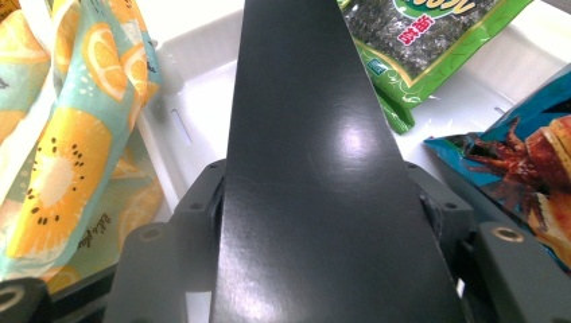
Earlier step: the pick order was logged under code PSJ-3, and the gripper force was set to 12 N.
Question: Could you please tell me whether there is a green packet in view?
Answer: Yes, there is.

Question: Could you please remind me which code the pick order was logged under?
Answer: The pick order was logged under code PSJ-3.

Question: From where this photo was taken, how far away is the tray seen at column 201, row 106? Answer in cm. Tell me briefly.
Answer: Roughly 20.0 cm.

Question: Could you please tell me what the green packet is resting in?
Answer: The white container.

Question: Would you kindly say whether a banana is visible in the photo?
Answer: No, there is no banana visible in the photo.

